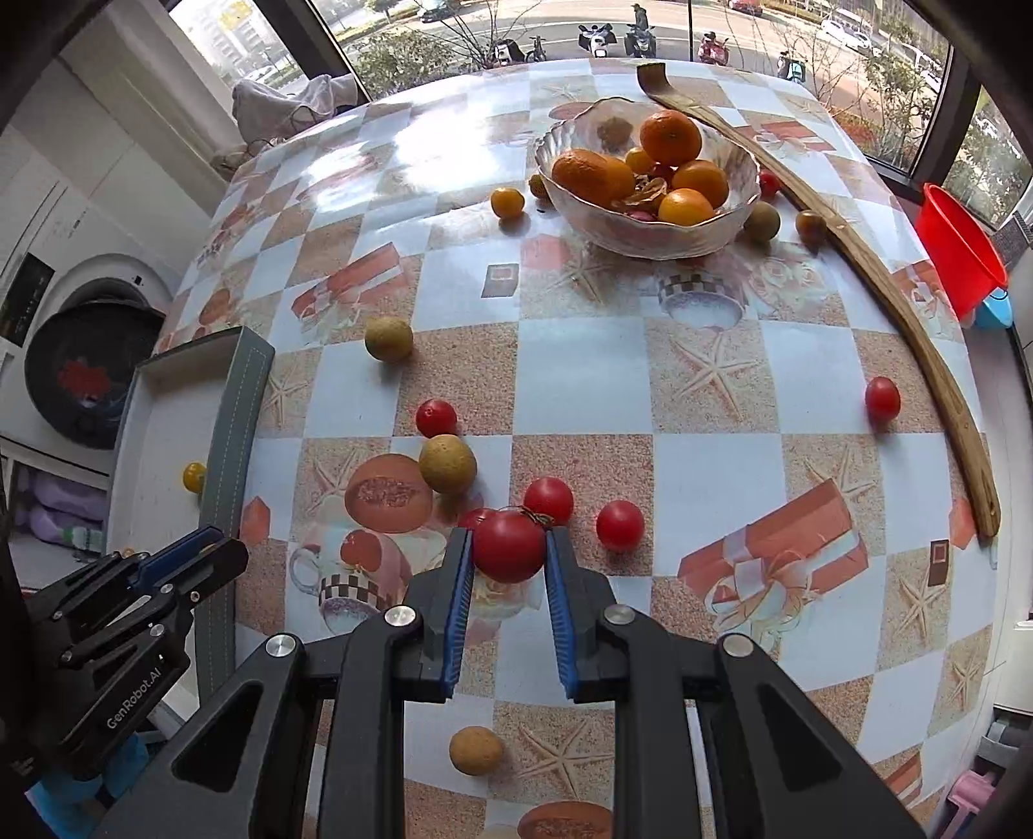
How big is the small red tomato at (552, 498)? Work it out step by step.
Physical size ≈ 2.1 cm
Edge pixels: (529, 485), (572, 509)
Apparent size = √((572 − 529)² + (509 − 485)²) = 49 px
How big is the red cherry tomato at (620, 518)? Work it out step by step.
Physical size ≈ 2.1 cm
Edge pixels: (620, 499), (620, 552)
Apparent size = 552 − 499 = 53 px
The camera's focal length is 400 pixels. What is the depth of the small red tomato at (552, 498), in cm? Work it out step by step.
Distance from the camera = focal length × physical size / apparent size = 400 × 2.1 / 49 = 17.1 cm
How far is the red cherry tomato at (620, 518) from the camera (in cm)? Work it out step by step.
Distance from the camera = focal length × physical size / apparent size = 400 × 2.1 / 53 = 15.8 cm
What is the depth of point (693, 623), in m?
0.146
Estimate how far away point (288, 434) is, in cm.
22.6
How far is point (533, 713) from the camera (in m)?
0.150
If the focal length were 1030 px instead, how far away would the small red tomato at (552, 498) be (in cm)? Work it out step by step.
Distance from the camera = focal length × physical size / apparent size = 1030 × 2.1 / 49 = 44.1 cm
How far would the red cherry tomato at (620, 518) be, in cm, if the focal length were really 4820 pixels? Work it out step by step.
Distance from the camera = focal length × physical size / apparent size = 4820 × 2.1 / 53 = 191.0 cm
